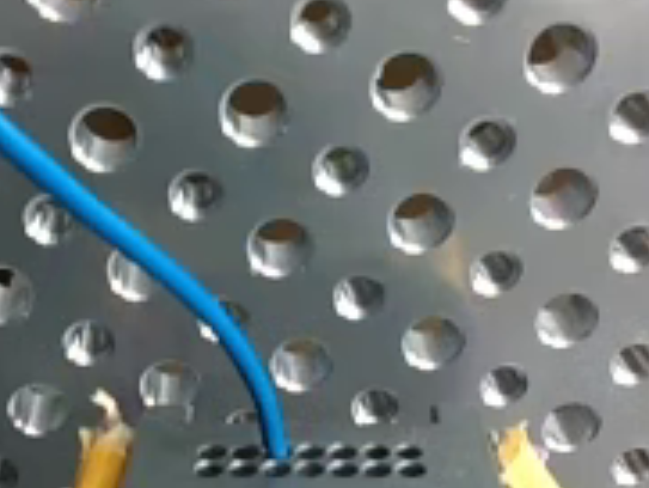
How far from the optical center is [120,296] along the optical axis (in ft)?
0.501

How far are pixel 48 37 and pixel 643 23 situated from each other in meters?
0.076

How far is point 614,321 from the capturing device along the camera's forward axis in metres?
0.163

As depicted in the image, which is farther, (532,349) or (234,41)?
(532,349)

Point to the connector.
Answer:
[313, 479]

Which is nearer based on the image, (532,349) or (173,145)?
(173,145)

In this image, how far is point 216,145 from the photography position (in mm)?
144

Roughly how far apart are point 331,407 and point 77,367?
0.039 metres

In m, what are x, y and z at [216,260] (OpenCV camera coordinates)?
(-0.015, 0.002, 0.152)

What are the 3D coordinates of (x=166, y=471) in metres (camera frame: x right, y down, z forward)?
(-0.017, 0.024, 0.114)

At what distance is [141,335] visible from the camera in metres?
0.156

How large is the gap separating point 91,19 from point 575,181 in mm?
70

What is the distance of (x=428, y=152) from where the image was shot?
14.8 cm

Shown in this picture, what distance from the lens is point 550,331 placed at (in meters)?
0.165

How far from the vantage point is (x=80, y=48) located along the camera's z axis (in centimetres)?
13.7

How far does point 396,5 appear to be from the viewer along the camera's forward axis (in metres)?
0.139

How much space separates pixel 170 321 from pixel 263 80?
3.7 centimetres
